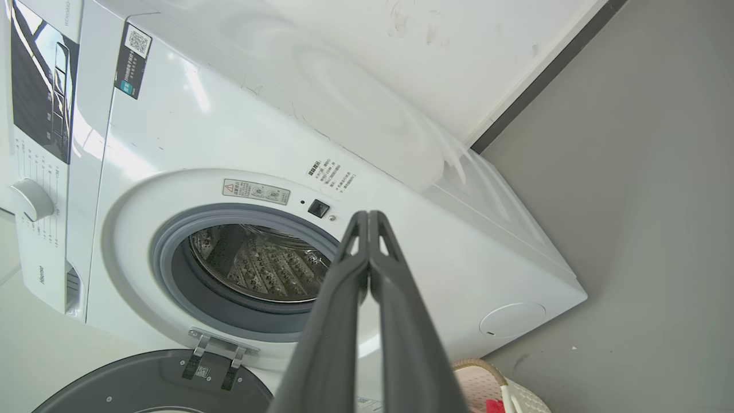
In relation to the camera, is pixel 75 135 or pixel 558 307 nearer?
pixel 75 135

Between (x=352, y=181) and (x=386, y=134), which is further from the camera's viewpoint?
(x=386, y=134)

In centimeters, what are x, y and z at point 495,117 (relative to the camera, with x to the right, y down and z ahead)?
(41.4, -27.8, 88.2)

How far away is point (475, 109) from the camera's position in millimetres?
880

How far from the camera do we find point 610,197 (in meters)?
0.529

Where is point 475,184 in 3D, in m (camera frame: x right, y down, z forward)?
(0.220, -0.041, 0.555)

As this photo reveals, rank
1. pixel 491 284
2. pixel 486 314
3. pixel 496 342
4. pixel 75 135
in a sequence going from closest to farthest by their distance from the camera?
pixel 75 135 → pixel 491 284 → pixel 486 314 → pixel 496 342

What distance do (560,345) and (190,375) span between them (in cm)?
67.6

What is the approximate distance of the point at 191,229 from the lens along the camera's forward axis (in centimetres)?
39.5

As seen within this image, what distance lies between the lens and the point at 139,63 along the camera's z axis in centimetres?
25.8

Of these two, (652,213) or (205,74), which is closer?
(205,74)

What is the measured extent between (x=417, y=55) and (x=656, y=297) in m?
0.759

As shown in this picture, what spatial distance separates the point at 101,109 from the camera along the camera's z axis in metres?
0.286

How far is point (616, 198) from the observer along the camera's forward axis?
51.7 cm

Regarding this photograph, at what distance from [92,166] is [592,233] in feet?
2.612

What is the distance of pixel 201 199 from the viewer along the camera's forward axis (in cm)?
36.9

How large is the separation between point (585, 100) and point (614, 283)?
47.2 centimetres

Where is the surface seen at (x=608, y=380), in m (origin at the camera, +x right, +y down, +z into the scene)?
(0.369, 0.264, 0.403)

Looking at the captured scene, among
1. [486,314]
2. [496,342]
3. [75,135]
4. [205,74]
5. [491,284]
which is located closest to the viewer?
[205,74]

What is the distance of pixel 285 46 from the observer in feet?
1.503

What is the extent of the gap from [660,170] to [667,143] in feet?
0.191

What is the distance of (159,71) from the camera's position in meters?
0.262

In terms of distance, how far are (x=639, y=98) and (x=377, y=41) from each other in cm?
63.7
